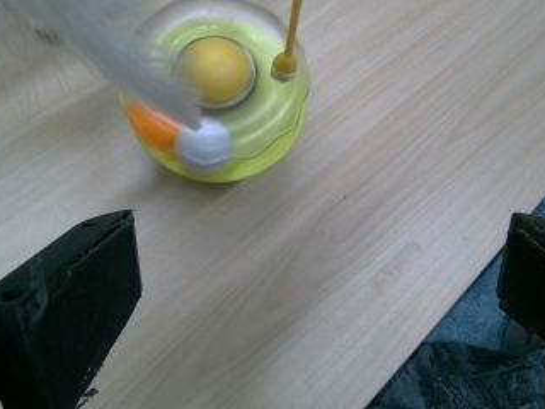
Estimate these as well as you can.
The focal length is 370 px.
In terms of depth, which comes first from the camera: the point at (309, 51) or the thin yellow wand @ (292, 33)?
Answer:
The thin yellow wand @ (292, 33).
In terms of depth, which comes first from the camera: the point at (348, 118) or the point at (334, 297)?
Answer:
The point at (334, 297).
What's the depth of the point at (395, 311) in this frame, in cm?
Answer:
20.2 centimeters.
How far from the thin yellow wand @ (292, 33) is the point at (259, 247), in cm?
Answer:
10.9 centimeters.
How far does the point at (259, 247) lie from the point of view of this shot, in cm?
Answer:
20.2 centimeters.
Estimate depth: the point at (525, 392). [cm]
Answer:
19.3 centimeters.
